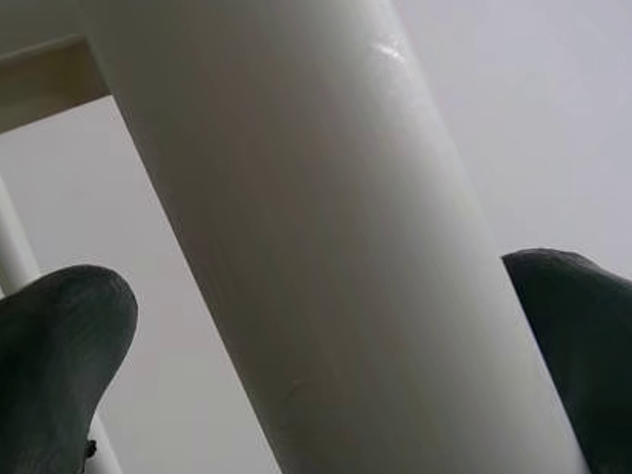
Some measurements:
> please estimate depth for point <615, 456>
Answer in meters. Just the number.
0.067
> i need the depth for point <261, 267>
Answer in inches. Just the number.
2.5
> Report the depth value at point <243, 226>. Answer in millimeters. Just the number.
62
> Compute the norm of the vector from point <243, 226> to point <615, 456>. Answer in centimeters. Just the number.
4.5
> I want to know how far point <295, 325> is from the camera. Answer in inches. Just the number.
2.5
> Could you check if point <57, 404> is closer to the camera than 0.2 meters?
yes
